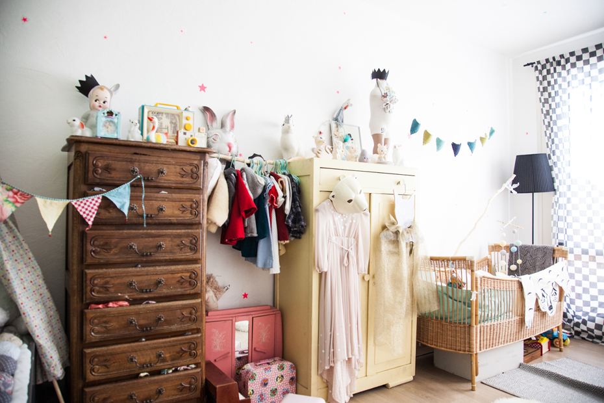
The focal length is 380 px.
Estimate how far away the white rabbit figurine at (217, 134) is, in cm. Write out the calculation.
Opposite edges: (233, 109), (233, 155)
Real size ≈ 28.6 cm
Apparent size = 155 - 109 = 46 px
Depth = focal length * real size / apparent size = 380 * 28.6 / 46 = 236.3 cm
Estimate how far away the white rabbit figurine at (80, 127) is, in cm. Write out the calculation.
Opposite edges: (66, 120), (92, 136)
Real size ≈ 13.4 cm
Apparent size = sqrt((92 - 66)^2 + (136 - 120)^2) = 31 px
Depth = focal length * real size / apparent size = 380 * 13.4 / 31 = 164.3 cm
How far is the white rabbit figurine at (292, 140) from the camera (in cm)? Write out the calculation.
Opposite edges: (286, 115), (294, 157)
Real size ≈ 28.7 cm
Apparent size = sqrt((294 - 286)^2 + (157 - 115)^2) = 43 px
Depth = focal length * real size / apparent size = 380 * 28.7 / 43 = 253.6 cm
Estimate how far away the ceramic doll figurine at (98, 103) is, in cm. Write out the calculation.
Opposite edges: (118, 84), (93, 136)
Real size ≈ 28.7 cm
Apparent size = sqrt((118 - 93)^2 + (136 - 84)^2) = 58 px
Depth = focal length * real size / apparent size = 380 * 28.7 / 58 = 188.0 cm
